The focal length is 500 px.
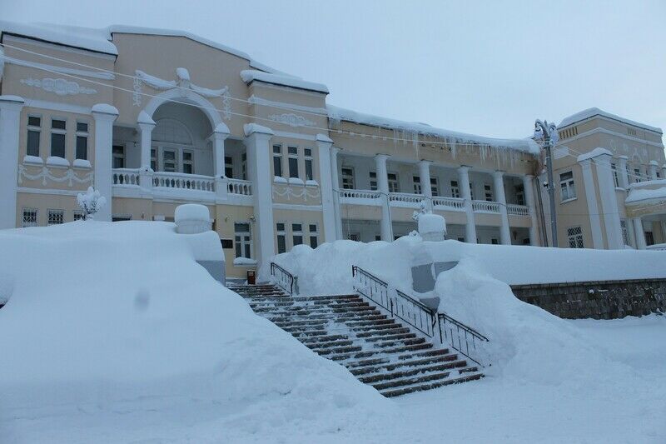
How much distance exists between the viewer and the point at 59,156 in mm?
18641

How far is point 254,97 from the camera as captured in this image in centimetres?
2302

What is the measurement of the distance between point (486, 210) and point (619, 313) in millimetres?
14685

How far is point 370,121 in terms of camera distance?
2673 centimetres

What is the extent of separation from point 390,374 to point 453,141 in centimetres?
2146

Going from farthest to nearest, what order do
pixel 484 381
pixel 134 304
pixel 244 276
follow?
pixel 244 276 → pixel 484 381 → pixel 134 304

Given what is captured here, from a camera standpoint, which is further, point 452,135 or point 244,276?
point 452,135

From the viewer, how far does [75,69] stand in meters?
19.0

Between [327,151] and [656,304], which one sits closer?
[656,304]

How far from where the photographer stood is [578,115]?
3234 centimetres

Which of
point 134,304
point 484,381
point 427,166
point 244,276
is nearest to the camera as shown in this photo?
point 134,304

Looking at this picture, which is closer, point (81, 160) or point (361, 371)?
point (361, 371)

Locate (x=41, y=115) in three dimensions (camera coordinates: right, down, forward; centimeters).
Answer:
(-1073, -392, 1833)

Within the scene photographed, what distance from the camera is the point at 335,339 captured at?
11.6m

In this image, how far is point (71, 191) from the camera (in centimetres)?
1841

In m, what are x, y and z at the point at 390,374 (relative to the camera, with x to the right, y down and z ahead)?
(1.19, 3.12, 10.21)

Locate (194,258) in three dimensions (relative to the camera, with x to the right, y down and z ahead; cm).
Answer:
(-313, 83, 1127)

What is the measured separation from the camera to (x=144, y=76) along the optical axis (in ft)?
68.2

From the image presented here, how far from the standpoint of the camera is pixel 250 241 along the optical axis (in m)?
22.2

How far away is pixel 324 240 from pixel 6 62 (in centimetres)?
1412

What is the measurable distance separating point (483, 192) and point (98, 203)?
84.0ft

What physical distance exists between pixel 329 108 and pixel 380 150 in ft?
12.6

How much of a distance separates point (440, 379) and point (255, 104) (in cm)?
1634
